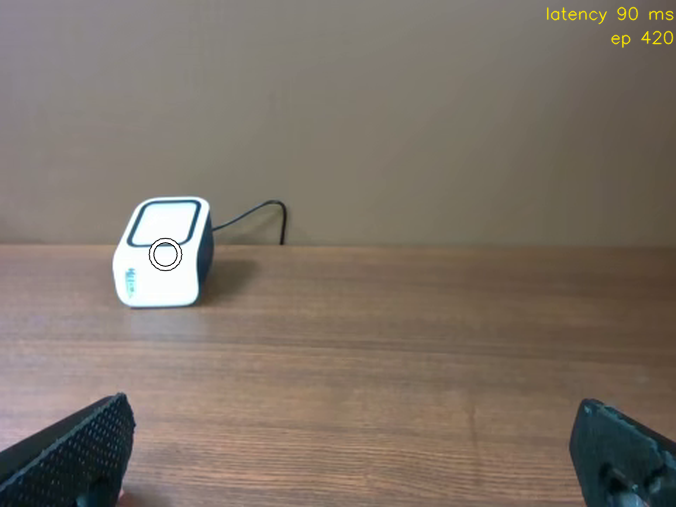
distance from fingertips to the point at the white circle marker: 43 centimeters.
